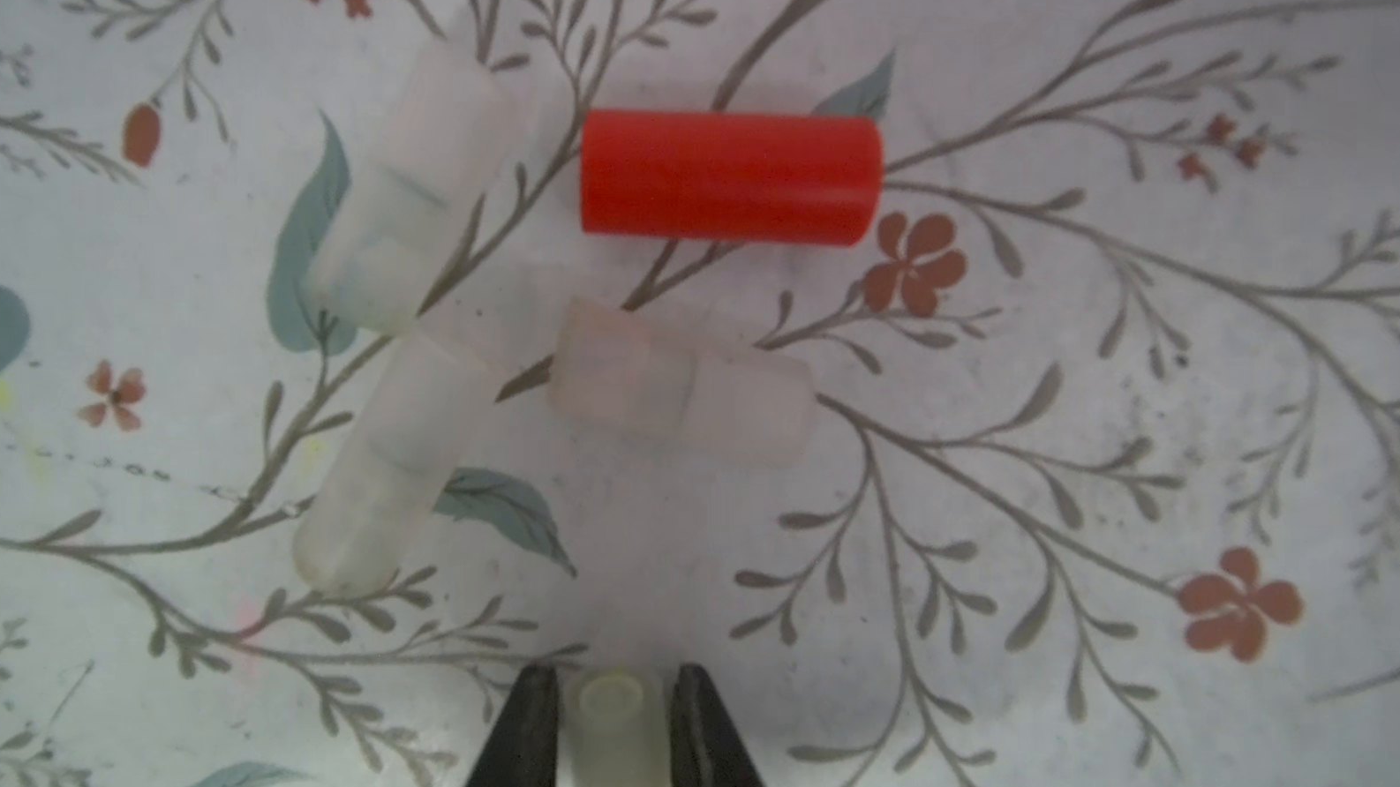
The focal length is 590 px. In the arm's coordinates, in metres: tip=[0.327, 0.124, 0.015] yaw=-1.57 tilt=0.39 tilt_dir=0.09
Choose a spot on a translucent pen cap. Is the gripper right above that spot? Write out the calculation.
Translucent pen cap: at (616, 754)
Spot straight below the gripper: (610, 694)
Offset right in the picture: about 0.001 m
Offset up in the picture: about -0.009 m
Picture right, in the arm's axes = (cos(yaw), sin(yaw)) = (cos(-1.57), sin(-1.57)) = (0.001, -1.000)
Picture up, in the arm's axes = (-sin(yaw), cos(yaw)) = (1.000, 0.001)
Move = offset right * picture right + offset up * picture up = 0.001 * (0.001, -1.000) + (-0.009) * (1.000, 0.001) = (-0.009, -0.001) m
Target = tip + move = (0.327, 0.124) + (-0.009, -0.001) = (0.318, 0.123) m
Length of the move = sqrt((-0.009)^2 + (-0.001)^2) = 0.009 m
Lined up (within 0.02 m)? 0.009 < 0.02, so yes
